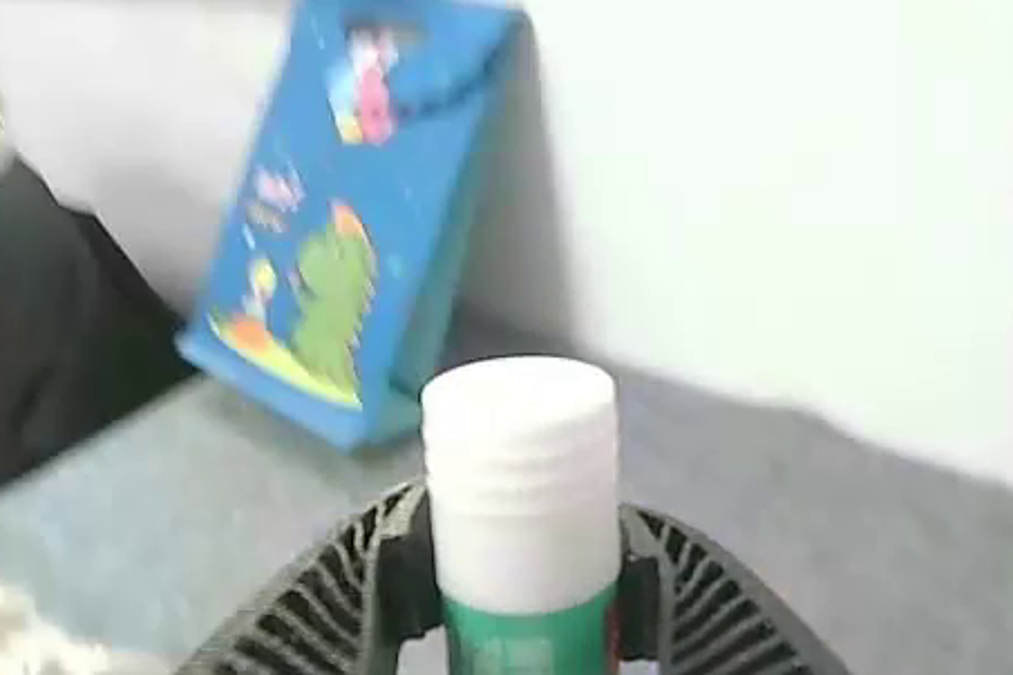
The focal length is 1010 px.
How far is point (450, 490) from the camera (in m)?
0.111
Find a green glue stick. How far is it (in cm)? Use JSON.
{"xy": [524, 620], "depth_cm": 11.2}
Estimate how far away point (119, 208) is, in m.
1.081
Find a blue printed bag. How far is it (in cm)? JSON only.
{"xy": [356, 220], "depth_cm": 60.7}
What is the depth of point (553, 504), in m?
0.109
